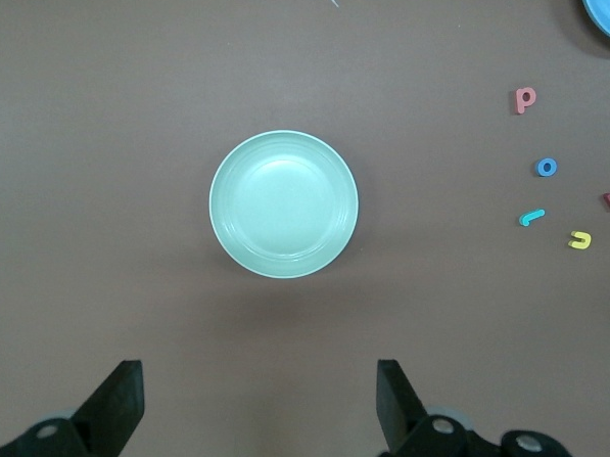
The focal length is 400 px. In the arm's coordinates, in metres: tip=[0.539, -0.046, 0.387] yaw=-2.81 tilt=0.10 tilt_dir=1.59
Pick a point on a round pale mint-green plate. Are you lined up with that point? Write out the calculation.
Round pale mint-green plate: pixel (284, 193)
Where the gripper would land: (287, 213)
Error right in the image ≈ -0.003 m
Error up in the image ≈ 0.028 m
Image right, in the arm's axes = (cos(yaw), sin(yaw)) = (cos(-2.81), sin(-2.81)) = (-0.946, -0.326)
Image up, in the arm's axes = (-sin(yaw), cos(yaw)) = (0.326, -0.946)
Move = error right · image right + error up · image up = -0.003 · (-0.946, -0.326) + 0.028 · (0.326, -0.946) = (0.012, -0.026) m
Target = tip + move = (0.539, -0.046) + (0.012, -0.026) = (0.551, -0.072) m
Length of the move = √(0.012² + (-0.026)²) = 0.029 m
Lined up (within 0.02 m)? 0.029 ≥ 0.02, so no
